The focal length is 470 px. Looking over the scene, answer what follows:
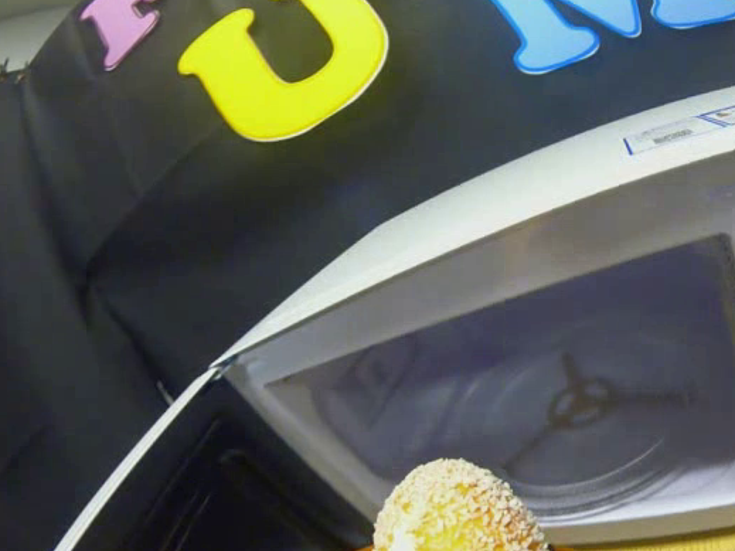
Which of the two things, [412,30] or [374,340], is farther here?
[412,30]

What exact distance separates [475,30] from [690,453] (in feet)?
1.838

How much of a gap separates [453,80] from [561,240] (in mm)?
466

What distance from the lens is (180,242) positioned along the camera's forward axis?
2.499 ft

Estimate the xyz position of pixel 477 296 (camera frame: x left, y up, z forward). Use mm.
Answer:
(-42, -9, 170)

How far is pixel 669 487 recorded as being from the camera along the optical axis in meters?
0.191

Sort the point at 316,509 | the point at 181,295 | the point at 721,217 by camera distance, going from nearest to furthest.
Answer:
the point at 721,217 → the point at 316,509 → the point at 181,295

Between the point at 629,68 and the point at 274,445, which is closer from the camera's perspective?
the point at 274,445

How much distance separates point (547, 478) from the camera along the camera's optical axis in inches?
9.86

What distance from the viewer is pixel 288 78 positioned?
59.8 centimetres

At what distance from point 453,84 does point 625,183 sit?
467 mm

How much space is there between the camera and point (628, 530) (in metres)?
0.194

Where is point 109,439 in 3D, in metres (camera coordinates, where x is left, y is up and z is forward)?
(0.565, -0.343, 0.790)

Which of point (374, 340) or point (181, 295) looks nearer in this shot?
point (374, 340)

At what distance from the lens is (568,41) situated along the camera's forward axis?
44.8 centimetres

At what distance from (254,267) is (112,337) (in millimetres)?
349

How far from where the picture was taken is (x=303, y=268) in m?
0.713

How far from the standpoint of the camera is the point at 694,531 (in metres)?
0.183

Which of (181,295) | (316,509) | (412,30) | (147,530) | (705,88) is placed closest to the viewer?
(147,530)

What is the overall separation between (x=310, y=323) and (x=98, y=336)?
0.774m

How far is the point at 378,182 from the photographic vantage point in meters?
0.613

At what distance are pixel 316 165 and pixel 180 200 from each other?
10.88 inches

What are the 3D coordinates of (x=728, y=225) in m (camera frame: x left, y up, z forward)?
(-0.111, 0.025, 0.111)
